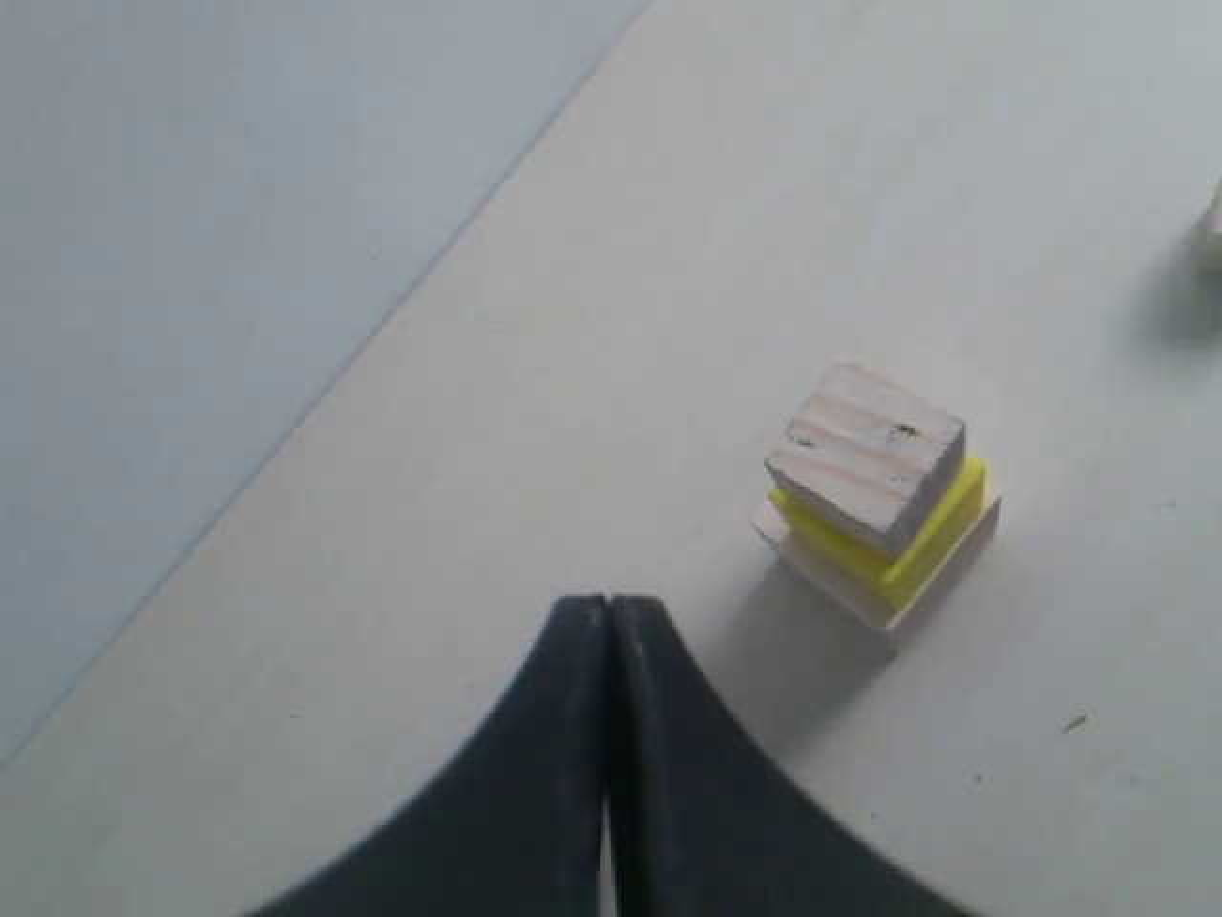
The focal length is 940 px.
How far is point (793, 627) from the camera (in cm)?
49.9
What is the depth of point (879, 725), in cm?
47.1
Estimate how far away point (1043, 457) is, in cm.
48.6
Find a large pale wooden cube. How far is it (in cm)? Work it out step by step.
Position in the image: (867, 457)
Edge pixels: (827, 519), (910, 393)
Size in the image = sqrt((910 - 827)^2 + (519 - 393)^2) = 151 px
Physical size ≈ 5.4 cm
Distance from the camera = focal length * physical size / size in the image = 940 * 5.4 / 151 = 33.6 cm
